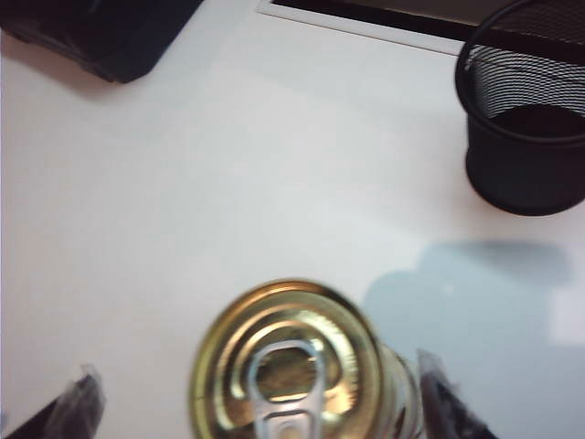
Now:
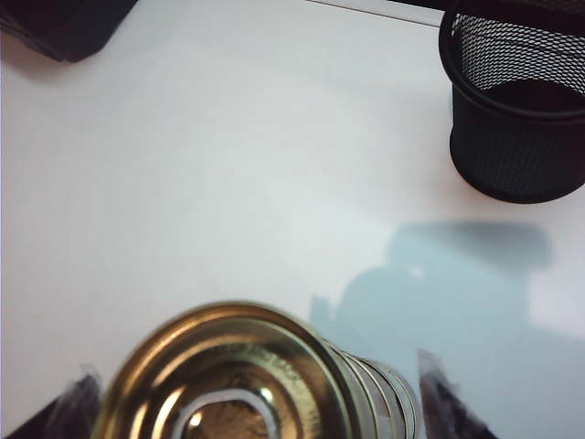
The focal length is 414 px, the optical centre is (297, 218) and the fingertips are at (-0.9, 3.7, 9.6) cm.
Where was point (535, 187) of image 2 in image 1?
[541, 201]
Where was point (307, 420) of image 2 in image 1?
[345, 360]
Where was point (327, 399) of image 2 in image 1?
[361, 346]
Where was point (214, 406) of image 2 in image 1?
[279, 351]
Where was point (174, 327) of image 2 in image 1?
[249, 297]
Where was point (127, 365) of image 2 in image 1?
[219, 318]
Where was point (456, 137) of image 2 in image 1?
[471, 159]
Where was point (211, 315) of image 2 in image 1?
[276, 289]
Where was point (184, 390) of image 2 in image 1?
[256, 341]
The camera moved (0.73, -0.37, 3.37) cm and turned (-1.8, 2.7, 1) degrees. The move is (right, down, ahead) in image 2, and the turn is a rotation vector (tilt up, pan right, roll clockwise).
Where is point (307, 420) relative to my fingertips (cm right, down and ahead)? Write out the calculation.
In image 1: (345, 360)
Lens distortion: small
Without the rotation = (345, 360) rotated by (1.8, -2.7, -1) degrees = (327, 344)
Disparity in y = 344 − 420 = -76 px
Pixels from centre = 344 − 218 = 126 px
Depth = (focal length × move down − pixels from centre × move ahead) ÷ disparity = (414 × (-0.37) − 126 × 3.37) ÷ (-76) = (-153.18 − 424.62) ÷ (-76) = -577.8 ÷ (-76) = 7.6 cm
Right of the camera = (x − centre x) × depth ÷ focal length = (307 − 297) × 7.6 ÷ 414 = 0.2 cm
Down from the camera = (y − centre y) × depth ÷ focal length = (420 − 218) × 7.6 ÷ 414 = 3.7 cm
Offset = (right, down, depth) − fingertips = (0.2, 3.7, 7.6) − (-0.9, 3.7, 9.6) = (1.1, 0.0, -2.0) cm
Between the fingers? maybe
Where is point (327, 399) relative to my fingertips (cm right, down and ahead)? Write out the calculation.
In image 1: (361, 346)
Lens distortion: small
Without the rotation = (361, 346) rotated by (1.8, -2.7, -1) degrees = (343, 330)
Disparity in y = 330 − 399 = -69 px
Pixels from centre = 330 − 218 = 112 px
Depth = (focal length × move down − pixels from centre × move ahead) ÷ disparity = (414 × (-0.37) − 112 × 3.37) ÷ (-69) = (-153.18 − 377.44) ÷ (-69) = -530.62 ÷ (-69) = 7.7 cm
Right of the camera = (x − centre x) × depth ÷ focal length = (327 − 297) × 7.7 ÷ 414 = 0.6 cm
Down from the camera = (y − centre y) × depth ÷ focal length = (399 − 218) × 7.7 ÷ 414 = 3.4 cm
Offset = (right, down, depth) − fingertips = (0.6, 3.4, 7.7) − (-0.9, 3.7, 9.6) = (1.5, -0.3, -1.9) cm
Between the fingers? maybe
